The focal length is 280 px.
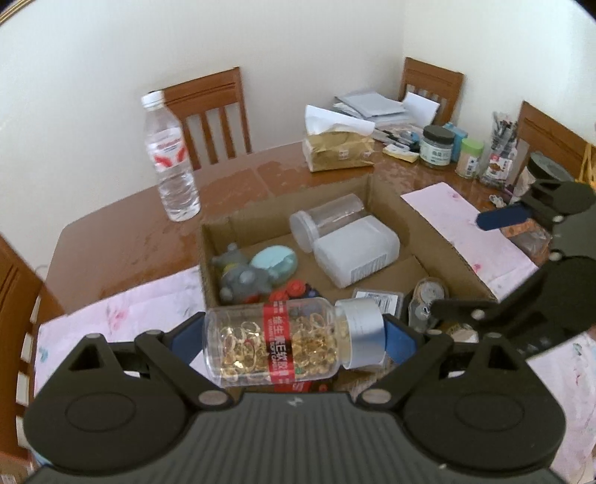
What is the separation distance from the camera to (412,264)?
1.047 feet

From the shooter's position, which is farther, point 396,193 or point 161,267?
point 161,267

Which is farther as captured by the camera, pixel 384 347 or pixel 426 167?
pixel 426 167

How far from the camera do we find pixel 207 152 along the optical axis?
3.639 ft

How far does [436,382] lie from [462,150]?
55.9 cm

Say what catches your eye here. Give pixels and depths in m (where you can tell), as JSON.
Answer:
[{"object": "open cardboard box", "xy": [439, 238], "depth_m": 0.273}, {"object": "clear capsule bottle", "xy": [283, 343]}]

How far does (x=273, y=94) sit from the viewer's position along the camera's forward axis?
1119 mm

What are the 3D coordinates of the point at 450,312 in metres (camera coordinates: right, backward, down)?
(0.101, -0.157, 0.041)

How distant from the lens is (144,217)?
1.529 feet

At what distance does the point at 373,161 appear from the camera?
21.49 inches

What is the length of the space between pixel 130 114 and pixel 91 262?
0.828m

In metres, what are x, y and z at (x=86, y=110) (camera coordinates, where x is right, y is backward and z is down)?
(-0.847, -0.780, -0.569)

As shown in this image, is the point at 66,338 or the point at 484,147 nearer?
the point at 66,338

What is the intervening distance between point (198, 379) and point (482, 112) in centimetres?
137.2

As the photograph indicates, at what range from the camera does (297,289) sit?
272 mm

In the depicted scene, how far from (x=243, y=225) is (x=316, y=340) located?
0.255 m

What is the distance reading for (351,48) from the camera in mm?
1089

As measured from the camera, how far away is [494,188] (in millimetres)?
463
